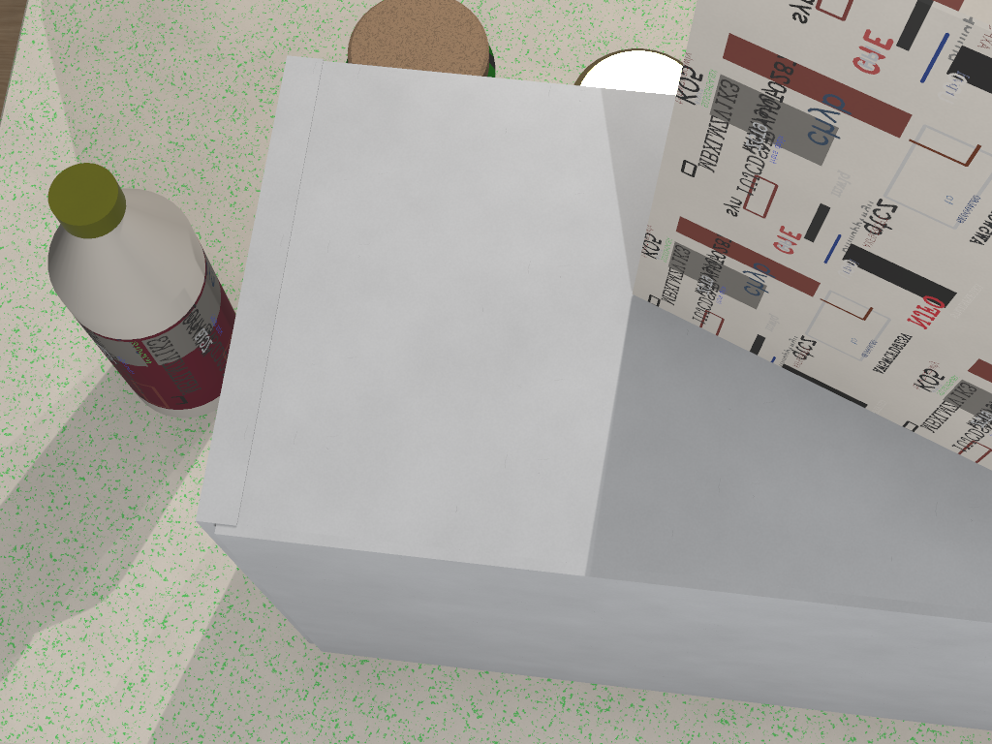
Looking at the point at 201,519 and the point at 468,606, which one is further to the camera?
the point at 468,606

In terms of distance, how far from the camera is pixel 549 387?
1.540 ft

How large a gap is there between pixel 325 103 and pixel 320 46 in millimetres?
349

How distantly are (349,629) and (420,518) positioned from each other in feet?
0.620

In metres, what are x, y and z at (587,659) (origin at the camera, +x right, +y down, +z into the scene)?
(0.042, 0.133, 0.626)

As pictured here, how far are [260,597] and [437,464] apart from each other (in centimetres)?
29.7

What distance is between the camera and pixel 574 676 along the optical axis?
689mm

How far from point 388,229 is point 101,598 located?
33.8cm

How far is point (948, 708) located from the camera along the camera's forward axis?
639 millimetres

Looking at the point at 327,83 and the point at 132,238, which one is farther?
the point at 132,238

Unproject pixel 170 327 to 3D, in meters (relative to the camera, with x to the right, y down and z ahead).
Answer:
(-0.156, -0.021, 0.645)

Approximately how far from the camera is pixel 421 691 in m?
0.706

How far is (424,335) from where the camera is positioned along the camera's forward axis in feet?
1.563

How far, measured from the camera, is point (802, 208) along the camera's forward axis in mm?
372

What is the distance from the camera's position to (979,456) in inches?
17.82

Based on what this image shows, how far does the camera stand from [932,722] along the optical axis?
692 mm

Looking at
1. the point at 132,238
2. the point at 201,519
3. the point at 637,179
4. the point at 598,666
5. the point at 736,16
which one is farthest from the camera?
the point at 598,666
